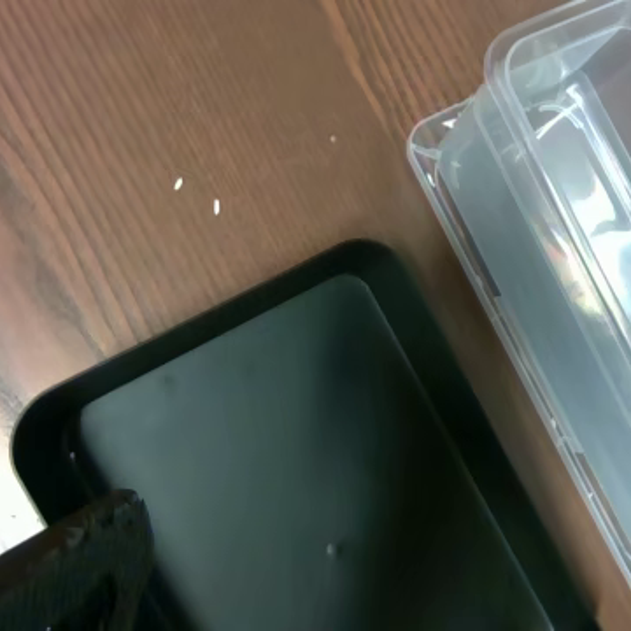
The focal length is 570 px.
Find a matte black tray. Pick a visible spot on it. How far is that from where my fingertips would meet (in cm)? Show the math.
Where the fingertips would meet: at (387, 518), depth ~ 9.5 cm
Matte black tray: at (290, 426), depth ~ 29.3 cm
Forward = object depth - fingertip depth = 29.3 - 9.5 = 19.8 cm
Right of the fingertips ~ -5.2 cm
Down from the fingertips ~ 2.3 cm
Straight-line distance = sqrt(forward**2 + right**2 + down**2) = sqrt(19.8**2 + (-5.2)**2 + 2.3**2) = 20.6 cm
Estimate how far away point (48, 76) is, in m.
0.279
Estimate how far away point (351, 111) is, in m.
0.327
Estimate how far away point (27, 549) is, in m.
0.072
